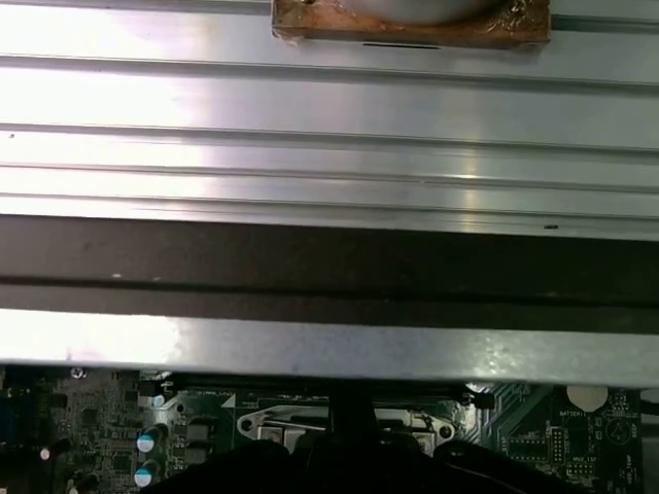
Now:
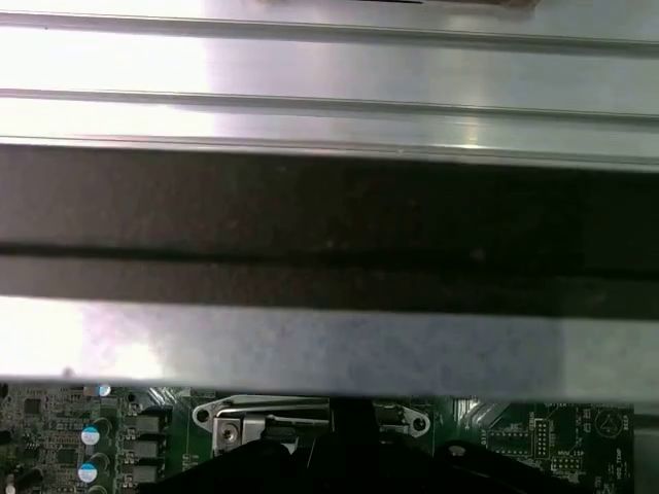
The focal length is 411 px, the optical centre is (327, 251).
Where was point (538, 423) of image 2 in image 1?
[553, 431]
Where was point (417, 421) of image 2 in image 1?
[443, 429]
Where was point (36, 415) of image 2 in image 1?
[93, 424]
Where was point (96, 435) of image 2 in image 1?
[151, 443]
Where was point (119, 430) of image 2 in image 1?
[169, 438]
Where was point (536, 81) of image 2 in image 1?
[544, 118]
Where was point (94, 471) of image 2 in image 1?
[148, 477]
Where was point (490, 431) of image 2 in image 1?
[510, 438]
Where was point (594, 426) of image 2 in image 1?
[605, 434]
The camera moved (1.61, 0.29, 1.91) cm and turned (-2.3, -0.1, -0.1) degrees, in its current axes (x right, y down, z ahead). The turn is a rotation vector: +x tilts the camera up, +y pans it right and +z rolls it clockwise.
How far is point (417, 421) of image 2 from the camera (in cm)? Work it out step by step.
Same point in image 1: (443, 429)
Lens distortion: small
Without the rotation = (443, 429) rotated by (2.3, 0.1, 0.1) degrees = (442, 410)
Parallax in x = 442 - 417 = 25 px
Pixels from centre = 442 - 327 = 115 px
Depth = (focal length * move right - pixels from centre * move ahead) / parallax = (411 * 1.61 - 115 * 1.91) / 25 = (661.71 - 219.65) / 25 = 442.06 / 25 = 17.7 cm
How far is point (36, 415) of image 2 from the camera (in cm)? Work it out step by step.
Same point in image 1: (93, 424)
Lens distortion: small
Without the rotation = (93, 424) rotated by (2.3, 0.1, 0.1) degrees = (97, 404)
Parallax in x = 97 - 36 = 61 px
Pixels from centre = 97 - 327 = -230 px
Depth = (focal length * move right - pixels from centre * move ahead) / parallax = (411 * 1.61 - (-230) * 1.91) / 61 = (661.71 - (-439.3)) / 61 = 1101.01 / 61 = 18.0 cm
